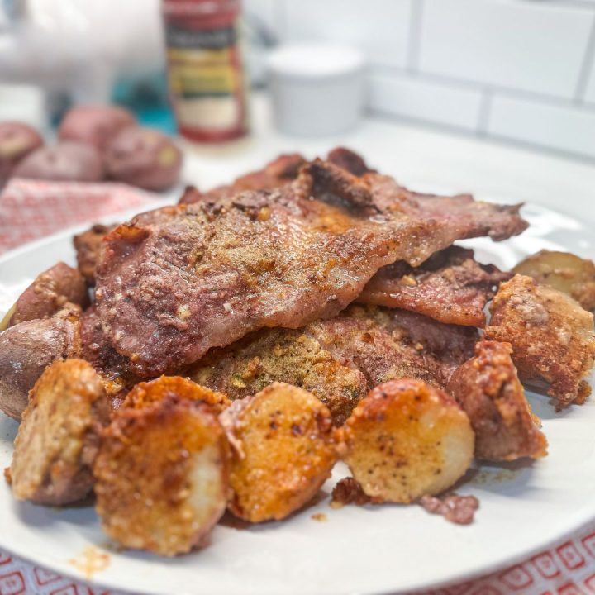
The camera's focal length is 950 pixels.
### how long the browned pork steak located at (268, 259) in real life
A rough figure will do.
17 cm

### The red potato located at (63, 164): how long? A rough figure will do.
6 cm

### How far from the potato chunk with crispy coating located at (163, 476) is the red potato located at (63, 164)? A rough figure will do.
35 cm

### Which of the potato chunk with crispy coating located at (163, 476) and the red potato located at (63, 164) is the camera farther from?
The red potato

